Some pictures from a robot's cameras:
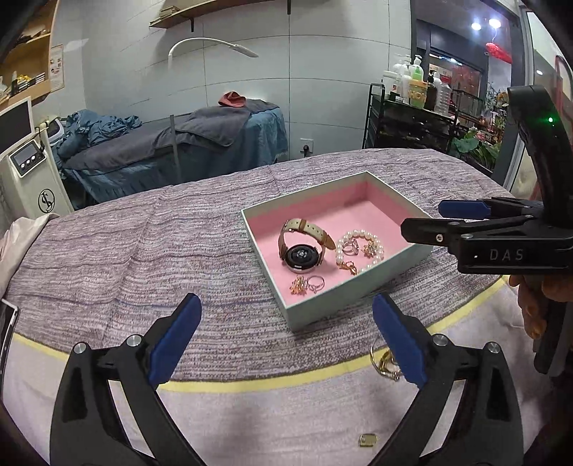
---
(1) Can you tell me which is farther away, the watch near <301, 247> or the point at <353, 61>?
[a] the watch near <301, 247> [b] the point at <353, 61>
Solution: b
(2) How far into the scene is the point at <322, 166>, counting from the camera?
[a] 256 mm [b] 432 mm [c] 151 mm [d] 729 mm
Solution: b
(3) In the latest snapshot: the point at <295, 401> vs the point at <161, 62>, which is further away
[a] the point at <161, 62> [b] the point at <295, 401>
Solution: a
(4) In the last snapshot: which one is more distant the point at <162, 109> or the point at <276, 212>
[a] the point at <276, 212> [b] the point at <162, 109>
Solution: b
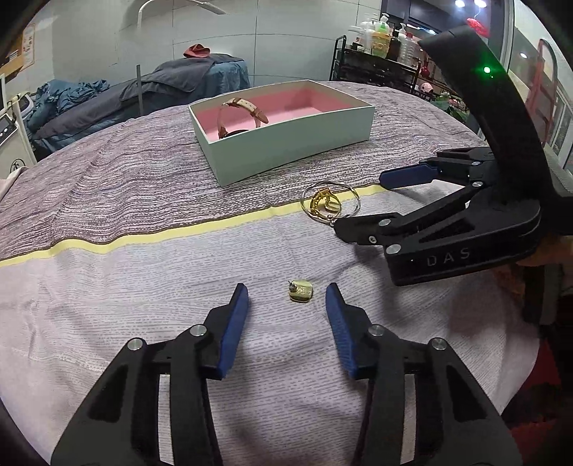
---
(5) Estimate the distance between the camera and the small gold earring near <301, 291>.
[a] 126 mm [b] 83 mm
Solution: a
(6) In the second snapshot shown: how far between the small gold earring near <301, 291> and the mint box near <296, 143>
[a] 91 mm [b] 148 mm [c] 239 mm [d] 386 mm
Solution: b
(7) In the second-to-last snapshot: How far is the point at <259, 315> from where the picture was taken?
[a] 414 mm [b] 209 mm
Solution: b
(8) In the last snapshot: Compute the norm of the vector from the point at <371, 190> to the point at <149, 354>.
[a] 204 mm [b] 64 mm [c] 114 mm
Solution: a
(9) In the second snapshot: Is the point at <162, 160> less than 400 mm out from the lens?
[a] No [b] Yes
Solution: b
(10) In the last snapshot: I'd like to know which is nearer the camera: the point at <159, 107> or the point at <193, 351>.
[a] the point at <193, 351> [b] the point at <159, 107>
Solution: a
